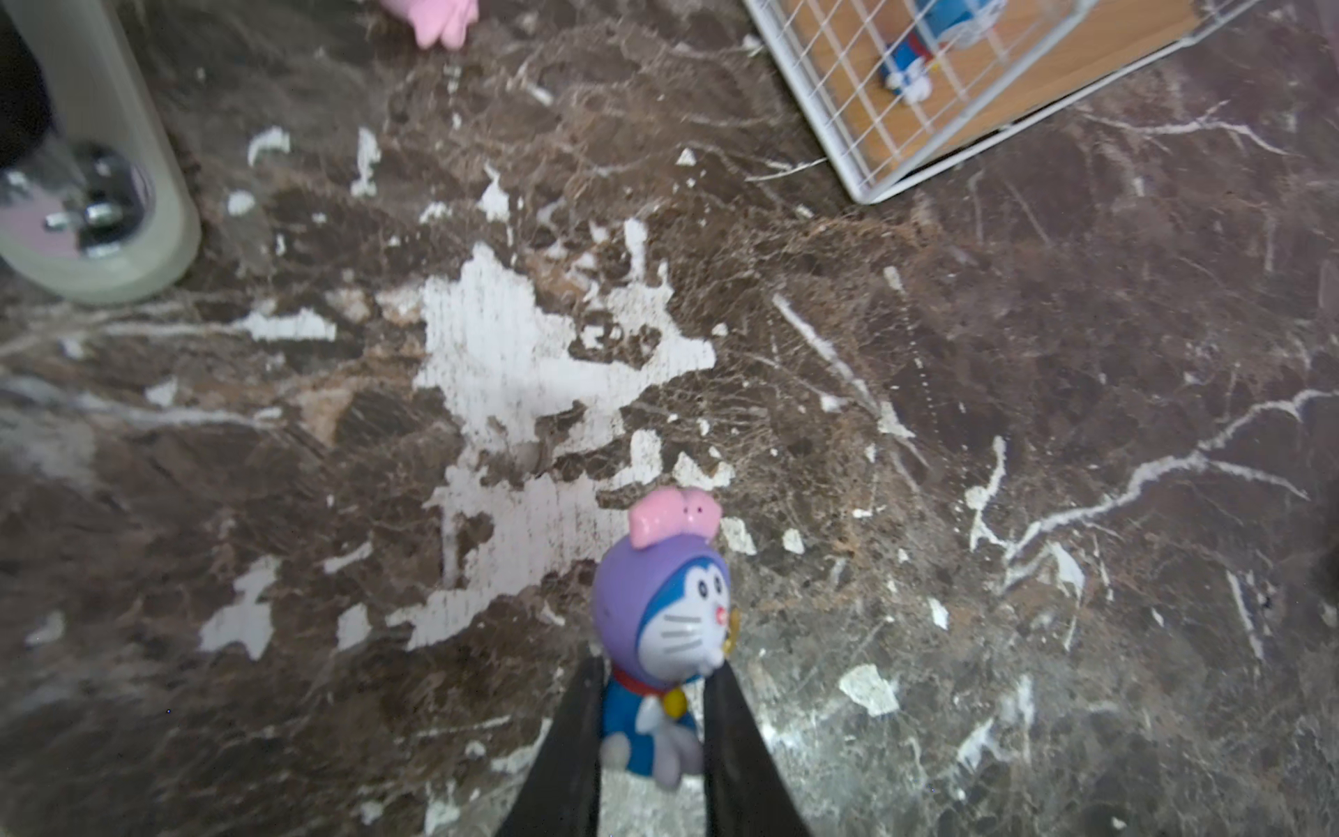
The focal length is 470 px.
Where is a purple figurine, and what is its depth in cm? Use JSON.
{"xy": [662, 577], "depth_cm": 8.4}
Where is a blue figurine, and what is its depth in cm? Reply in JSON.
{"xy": [950, 30], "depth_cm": 16.2}
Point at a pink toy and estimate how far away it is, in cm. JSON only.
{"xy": [671, 513], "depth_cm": 9.0}
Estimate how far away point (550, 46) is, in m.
0.163
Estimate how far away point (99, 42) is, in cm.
11.6
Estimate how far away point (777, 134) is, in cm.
18.7
